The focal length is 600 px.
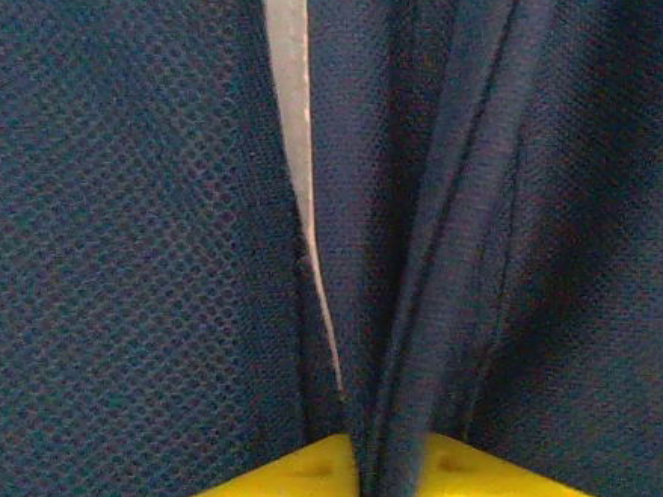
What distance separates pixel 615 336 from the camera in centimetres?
10.3

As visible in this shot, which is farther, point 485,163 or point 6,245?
point 6,245

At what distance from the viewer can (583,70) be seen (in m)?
0.110

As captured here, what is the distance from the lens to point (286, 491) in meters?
0.073

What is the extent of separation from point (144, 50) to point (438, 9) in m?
0.055

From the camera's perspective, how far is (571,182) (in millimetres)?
108

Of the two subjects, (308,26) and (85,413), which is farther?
(85,413)

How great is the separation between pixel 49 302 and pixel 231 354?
0.117 ft

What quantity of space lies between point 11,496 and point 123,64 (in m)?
0.082

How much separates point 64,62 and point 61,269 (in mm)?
39

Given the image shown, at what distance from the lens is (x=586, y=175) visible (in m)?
0.108

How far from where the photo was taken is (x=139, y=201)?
112mm

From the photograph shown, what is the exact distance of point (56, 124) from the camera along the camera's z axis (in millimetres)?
116

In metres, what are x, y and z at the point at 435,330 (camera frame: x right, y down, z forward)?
(0.013, 0.010, 0.075)

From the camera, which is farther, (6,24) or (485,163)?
(6,24)

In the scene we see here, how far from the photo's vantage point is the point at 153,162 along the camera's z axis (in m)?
0.112

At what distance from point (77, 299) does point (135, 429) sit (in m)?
0.026

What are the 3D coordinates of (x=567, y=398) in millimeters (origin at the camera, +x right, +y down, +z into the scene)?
(43, 27, 105)

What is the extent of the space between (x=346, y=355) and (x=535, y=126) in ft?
0.185

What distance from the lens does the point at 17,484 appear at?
11.2 cm

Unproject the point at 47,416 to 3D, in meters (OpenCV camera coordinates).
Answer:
(-0.052, 0.031, 0.112)
